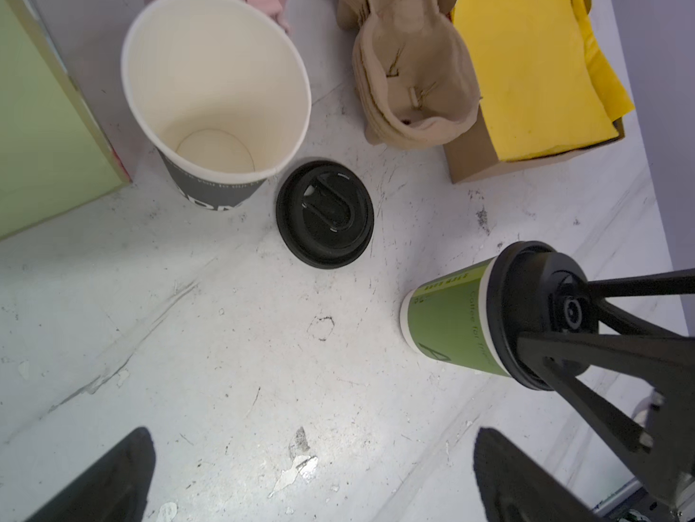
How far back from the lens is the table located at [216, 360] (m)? ~0.233 m
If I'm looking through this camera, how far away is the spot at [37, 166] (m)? ~0.144 m
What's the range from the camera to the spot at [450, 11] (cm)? ~30.9 cm
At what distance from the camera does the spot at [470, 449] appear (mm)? ~324 mm
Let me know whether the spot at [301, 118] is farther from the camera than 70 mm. yes
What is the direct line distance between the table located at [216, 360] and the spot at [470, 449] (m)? ~0.258 m
